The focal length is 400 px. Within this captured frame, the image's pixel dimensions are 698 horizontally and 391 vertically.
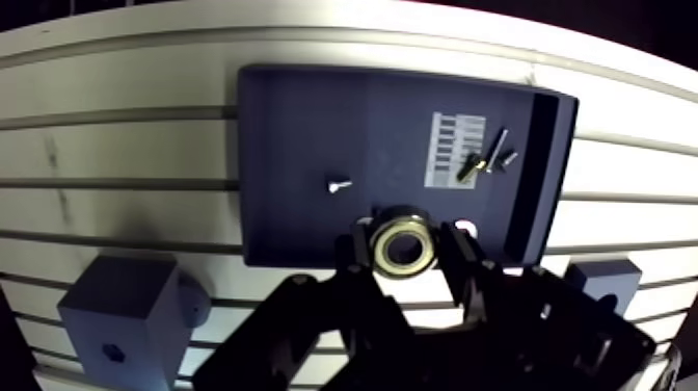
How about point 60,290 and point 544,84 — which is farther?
point 60,290

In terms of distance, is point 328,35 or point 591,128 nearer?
point 328,35

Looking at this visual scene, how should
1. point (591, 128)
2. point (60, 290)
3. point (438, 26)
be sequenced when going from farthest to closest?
point (60, 290), point (591, 128), point (438, 26)

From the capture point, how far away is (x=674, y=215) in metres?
0.287

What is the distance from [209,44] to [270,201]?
0.357ft

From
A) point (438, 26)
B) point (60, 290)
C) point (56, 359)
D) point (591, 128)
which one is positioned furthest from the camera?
point (56, 359)

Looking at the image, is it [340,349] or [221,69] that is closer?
[221,69]

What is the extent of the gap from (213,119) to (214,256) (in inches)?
4.02

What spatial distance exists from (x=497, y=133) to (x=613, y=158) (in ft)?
0.386

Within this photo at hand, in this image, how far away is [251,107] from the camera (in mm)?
226

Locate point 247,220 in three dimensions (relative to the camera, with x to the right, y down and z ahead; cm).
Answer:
(-5.4, 1.3, 24.5)

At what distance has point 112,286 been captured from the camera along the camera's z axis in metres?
0.248

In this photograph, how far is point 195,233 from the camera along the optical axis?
276mm

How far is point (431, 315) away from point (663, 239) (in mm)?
255

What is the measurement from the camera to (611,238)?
29.1 cm

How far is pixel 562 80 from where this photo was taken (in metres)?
0.237

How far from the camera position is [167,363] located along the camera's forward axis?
25.0 cm

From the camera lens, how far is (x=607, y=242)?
11.52 inches

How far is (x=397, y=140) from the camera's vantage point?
0.808 ft

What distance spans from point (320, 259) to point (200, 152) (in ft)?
0.352

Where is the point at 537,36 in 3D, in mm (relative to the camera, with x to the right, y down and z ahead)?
(136, -108, 225)

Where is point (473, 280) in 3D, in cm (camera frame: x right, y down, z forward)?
(4.8, 2.8, 13.1)

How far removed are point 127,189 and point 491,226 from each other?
265 mm
